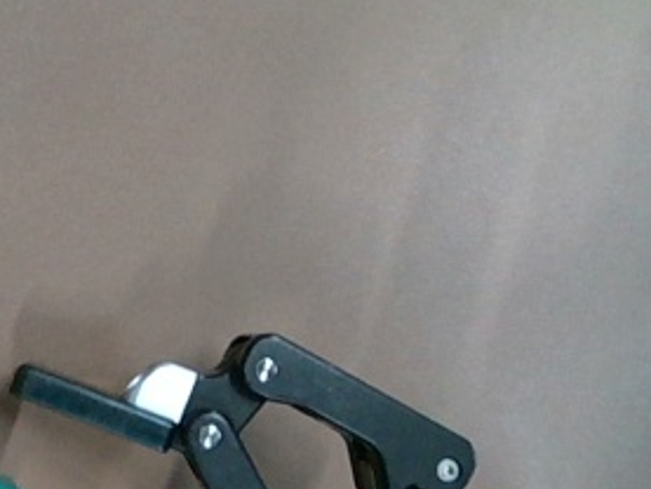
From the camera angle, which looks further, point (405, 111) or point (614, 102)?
point (614, 102)

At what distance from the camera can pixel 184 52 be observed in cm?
23.2

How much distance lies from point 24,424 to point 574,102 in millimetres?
229

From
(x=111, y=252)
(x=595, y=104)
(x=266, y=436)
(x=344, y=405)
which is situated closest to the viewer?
(x=344, y=405)

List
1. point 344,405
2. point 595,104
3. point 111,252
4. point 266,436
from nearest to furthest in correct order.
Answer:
1. point 344,405
2. point 111,252
3. point 266,436
4. point 595,104

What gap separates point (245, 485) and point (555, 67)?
21.0 cm

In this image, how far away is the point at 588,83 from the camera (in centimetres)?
35.0

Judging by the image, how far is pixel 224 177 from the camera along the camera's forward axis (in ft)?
0.797

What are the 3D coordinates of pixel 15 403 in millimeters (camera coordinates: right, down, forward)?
(-73, 38, 206)

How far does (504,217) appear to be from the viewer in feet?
1.060

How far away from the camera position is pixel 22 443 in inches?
8.17

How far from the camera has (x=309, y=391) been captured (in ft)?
0.630

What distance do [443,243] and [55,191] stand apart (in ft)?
0.453

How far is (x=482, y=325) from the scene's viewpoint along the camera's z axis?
320 millimetres

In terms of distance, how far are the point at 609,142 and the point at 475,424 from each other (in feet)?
0.393

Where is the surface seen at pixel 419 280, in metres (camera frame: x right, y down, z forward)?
(0.028, 0.012, 0.297)

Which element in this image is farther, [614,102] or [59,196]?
[614,102]

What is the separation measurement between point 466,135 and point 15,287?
162mm

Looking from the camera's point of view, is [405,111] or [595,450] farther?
[595,450]

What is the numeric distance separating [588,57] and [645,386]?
137 mm

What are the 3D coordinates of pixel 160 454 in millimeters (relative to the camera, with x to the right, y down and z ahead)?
(-43, 55, 234)

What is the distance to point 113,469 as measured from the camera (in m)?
0.225

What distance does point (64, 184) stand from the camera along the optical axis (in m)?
0.211
